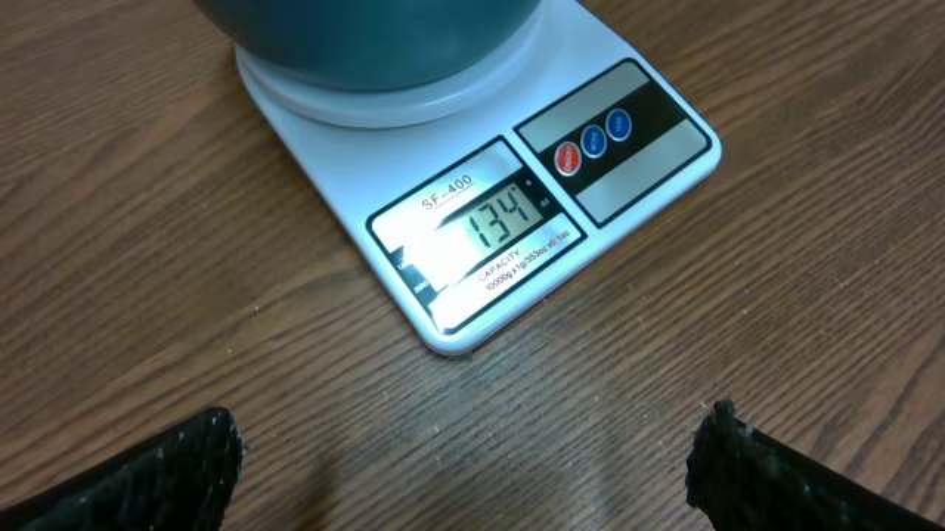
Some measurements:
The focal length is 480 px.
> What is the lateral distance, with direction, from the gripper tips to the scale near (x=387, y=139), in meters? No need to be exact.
Around 0.04 meters left.
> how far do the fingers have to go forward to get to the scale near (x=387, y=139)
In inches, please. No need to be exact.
Around 5 inches forward.
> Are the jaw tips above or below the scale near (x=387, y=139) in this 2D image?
In the 2D image, the jaw tips are below the scale near (x=387, y=139).
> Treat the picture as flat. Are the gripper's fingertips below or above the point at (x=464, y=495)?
The gripper's fingertips appear above the point at (x=464, y=495) in the picture.
